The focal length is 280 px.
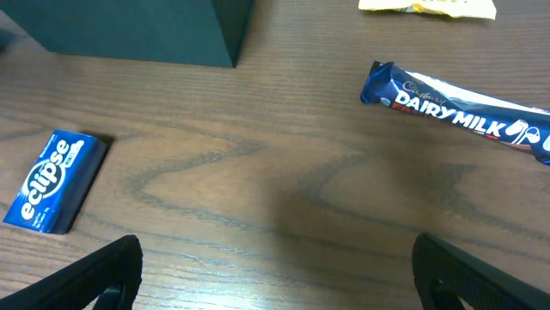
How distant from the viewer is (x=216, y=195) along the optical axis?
214 mm

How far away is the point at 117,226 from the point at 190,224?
58 mm

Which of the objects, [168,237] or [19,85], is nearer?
[168,237]

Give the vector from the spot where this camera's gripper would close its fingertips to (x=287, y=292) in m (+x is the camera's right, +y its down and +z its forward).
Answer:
(0.010, 0.057, 0.090)

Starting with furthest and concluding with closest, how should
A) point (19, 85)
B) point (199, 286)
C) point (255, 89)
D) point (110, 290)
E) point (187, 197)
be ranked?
point (19, 85) > point (255, 89) > point (187, 197) > point (199, 286) > point (110, 290)

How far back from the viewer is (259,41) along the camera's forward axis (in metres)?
0.269

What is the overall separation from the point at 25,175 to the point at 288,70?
0.245m

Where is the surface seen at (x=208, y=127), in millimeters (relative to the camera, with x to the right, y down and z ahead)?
(-55, -23, 237)

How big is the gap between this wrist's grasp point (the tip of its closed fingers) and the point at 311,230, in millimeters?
109

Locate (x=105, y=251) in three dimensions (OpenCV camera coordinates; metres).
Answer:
(-0.049, 0.029, 0.081)

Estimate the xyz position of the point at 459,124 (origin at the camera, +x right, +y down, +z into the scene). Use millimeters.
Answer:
(134, -21, 198)

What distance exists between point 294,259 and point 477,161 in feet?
0.504

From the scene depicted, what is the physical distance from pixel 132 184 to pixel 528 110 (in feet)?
0.986

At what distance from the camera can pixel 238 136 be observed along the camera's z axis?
0.760 feet

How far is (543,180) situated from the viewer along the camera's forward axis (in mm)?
196

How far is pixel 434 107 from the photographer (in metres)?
0.200

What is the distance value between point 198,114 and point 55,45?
0.157 m

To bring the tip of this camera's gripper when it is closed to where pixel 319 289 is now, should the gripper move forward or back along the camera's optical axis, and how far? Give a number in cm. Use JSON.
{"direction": "forward", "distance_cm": 8.9}

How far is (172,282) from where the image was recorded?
19.3 cm

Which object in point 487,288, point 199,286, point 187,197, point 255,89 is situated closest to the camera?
point 487,288

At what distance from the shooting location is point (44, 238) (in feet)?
0.699

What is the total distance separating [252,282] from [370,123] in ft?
0.492

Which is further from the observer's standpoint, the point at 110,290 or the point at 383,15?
the point at 383,15

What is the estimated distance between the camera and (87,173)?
21.9cm

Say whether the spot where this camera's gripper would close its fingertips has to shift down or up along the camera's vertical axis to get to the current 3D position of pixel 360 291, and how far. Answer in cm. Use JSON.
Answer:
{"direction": "down", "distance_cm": 5.5}

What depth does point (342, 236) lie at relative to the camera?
195 millimetres

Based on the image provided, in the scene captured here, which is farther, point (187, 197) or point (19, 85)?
point (19, 85)
